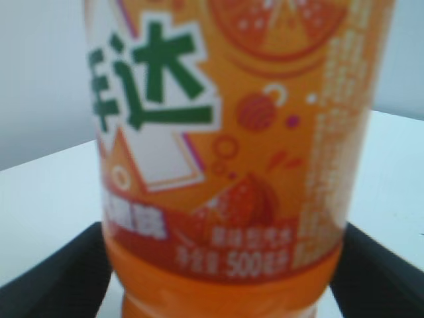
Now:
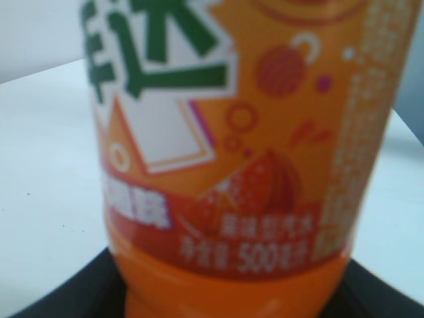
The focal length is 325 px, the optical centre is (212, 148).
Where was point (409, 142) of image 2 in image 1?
out of view
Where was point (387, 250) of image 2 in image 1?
out of view
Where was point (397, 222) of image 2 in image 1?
out of view
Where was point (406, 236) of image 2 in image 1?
out of view
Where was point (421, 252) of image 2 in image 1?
out of view
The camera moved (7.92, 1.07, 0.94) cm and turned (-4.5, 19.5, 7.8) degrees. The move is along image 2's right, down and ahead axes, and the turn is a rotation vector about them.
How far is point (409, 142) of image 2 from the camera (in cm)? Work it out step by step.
In image 1: out of view, so can't triangulate
Depth by eye ≈ 49.4 cm
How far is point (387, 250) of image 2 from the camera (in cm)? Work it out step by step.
In image 1: out of view, so can't triangulate
Depth by eye ≈ 31.0 cm
